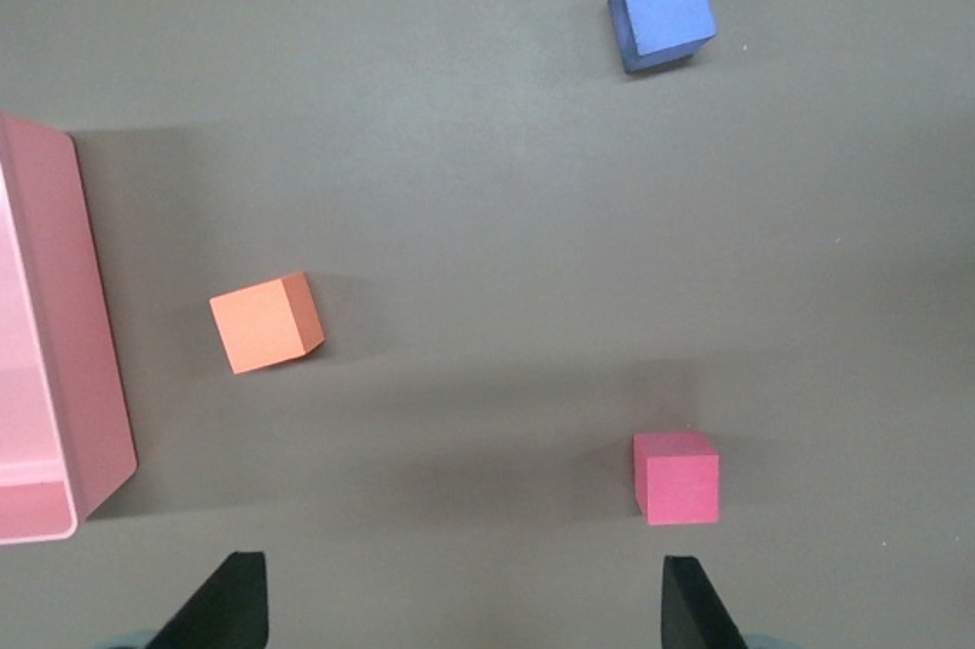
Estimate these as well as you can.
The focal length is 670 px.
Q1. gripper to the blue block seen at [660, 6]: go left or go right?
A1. right

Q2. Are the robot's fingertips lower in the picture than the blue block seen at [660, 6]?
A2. yes

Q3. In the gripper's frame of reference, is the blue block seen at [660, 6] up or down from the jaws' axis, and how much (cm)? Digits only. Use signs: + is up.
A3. 25.9

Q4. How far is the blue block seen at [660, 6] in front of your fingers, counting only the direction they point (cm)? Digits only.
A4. 34.3

